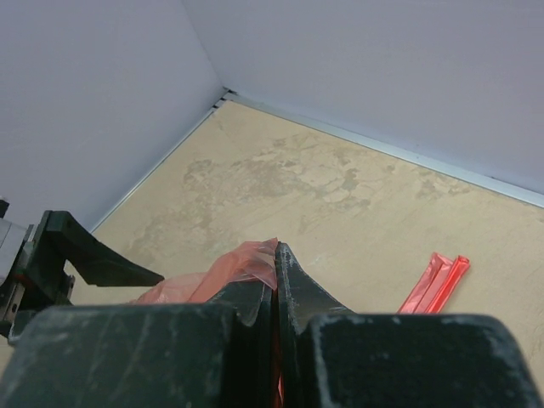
What is the depth value of the narrow folded red strip located at (435, 285), in centimeters? Return JSON.
=> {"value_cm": 44.2}
Depth estimate for pixel (495, 202), please. [centimeters] Return JSON.
=> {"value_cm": 48.4}
Between pixel (86, 200) and pixel (36, 257), which is at greater depth? Return JSON.
=> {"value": "pixel (86, 200)"}
What distance is pixel (365, 123) from the camera at, in centimeters? Return JSON.
=> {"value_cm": 61.9}
What distance is pixel (28, 105) from the camera at, in centimeters? Return JSON.
=> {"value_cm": 57.4}
Depth check: which is nearer the camera, pixel (226, 180) or pixel (307, 233)? Return JSON.
=> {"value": "pixel (307, 233)"}
